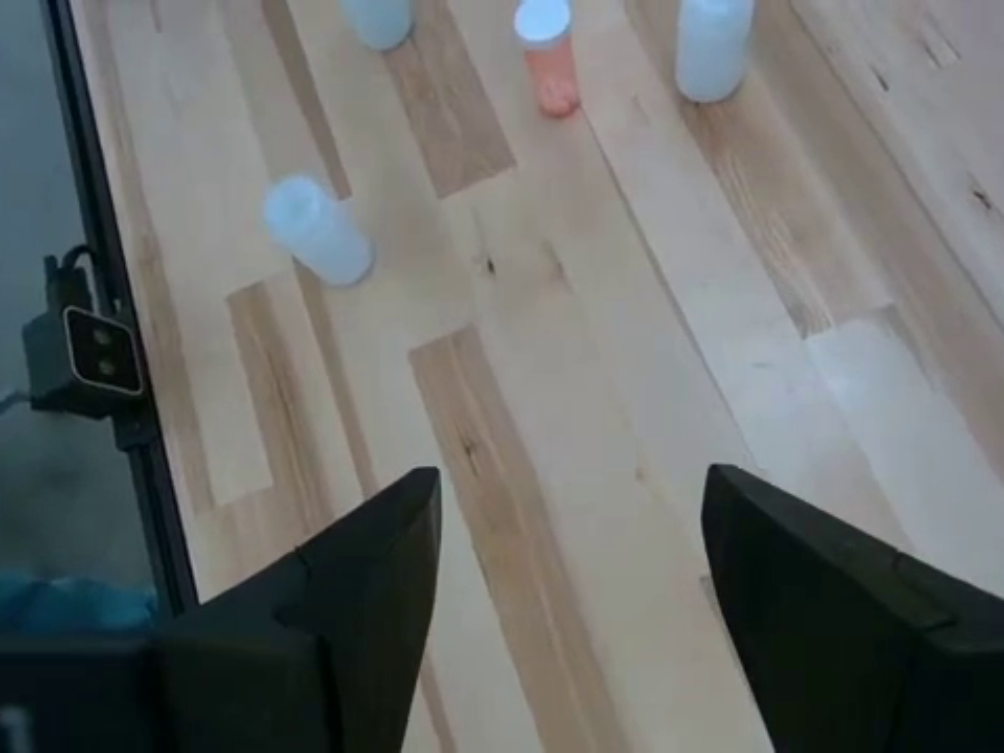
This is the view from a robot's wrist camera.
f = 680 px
Pulling the stubby white bottle @ x=705, y=51 to centre it in the picture: is the trailing edge its right or left side?
right
Going by the picture, should the stubby white bottle @ x=705, y=51 be shifted left or right to make it more off-centre?
right
